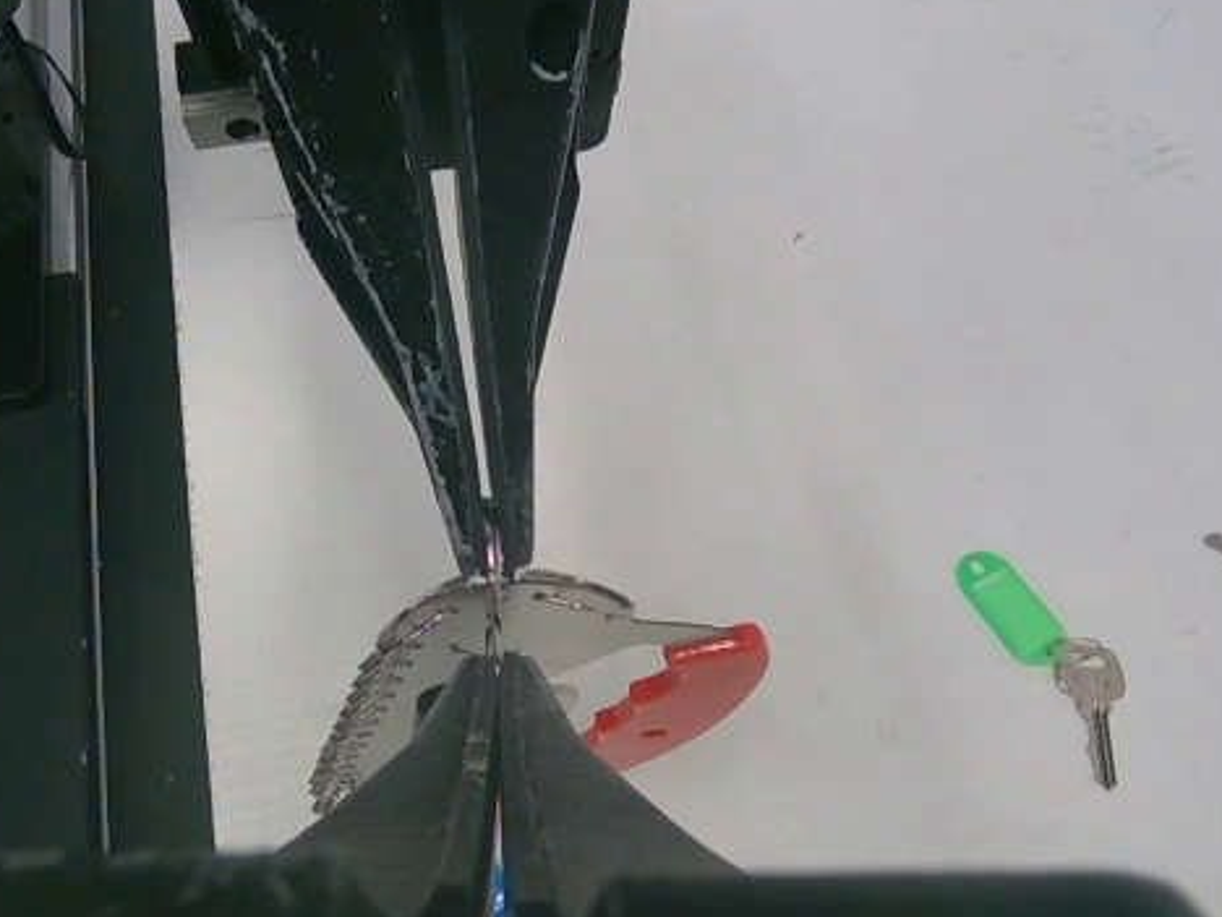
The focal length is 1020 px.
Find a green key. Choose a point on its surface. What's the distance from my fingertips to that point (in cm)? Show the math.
Where the fingertips would meet: at (497, 685), depth ≈ 14.9 cm
Green key: at (988, 578), depth ≈ 37.7 cm
Forward = object depth - fingertip depth = 37.7 - 14.9 = 22.8 cm
Right of the fingertips ≈ 18.0 cm
Down from the fingertips ≈ -1.2 cm
Distance = √(forward² + right² + down²) = √(22.8² + 18.0² + (-1.2)²) = 29.1 cm
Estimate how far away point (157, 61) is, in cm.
48.1
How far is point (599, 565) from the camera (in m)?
0.373
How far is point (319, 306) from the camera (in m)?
0.418
